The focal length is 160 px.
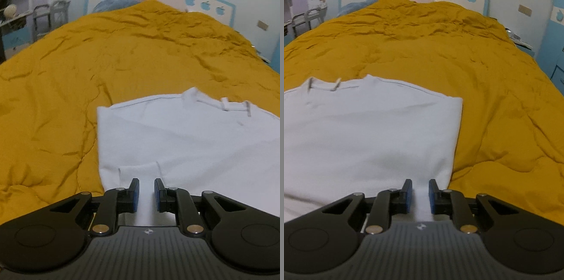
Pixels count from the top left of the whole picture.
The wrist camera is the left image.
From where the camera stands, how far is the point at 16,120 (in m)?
0.23

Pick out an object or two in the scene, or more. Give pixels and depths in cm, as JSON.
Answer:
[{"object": "white T-shirt", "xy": [201, 140], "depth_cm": 24.2}, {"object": "mustard bedspread", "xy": [39, 97], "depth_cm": 28.1}]

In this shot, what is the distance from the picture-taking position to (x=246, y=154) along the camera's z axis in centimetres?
22.8

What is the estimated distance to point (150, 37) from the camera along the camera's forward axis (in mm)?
709

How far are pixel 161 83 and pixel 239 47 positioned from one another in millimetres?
1074

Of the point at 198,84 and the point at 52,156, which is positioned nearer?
the point at 52,156

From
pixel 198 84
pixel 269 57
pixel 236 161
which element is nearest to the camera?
pixel 236 161

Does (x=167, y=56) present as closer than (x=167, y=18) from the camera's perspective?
Yes

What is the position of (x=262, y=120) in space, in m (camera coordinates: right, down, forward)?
(0.299, -0.051, 0.305)

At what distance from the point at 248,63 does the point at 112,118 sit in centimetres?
80.4

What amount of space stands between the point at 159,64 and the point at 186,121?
25.6 cm

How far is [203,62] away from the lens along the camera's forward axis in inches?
19.57

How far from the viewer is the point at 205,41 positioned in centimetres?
73.1

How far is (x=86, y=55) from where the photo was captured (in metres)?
0.46

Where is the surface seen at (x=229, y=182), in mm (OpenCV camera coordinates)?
(121, 58, 187)

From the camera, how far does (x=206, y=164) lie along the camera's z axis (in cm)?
20.6

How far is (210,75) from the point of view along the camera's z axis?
428 millimetres

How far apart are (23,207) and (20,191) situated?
0.074 ft
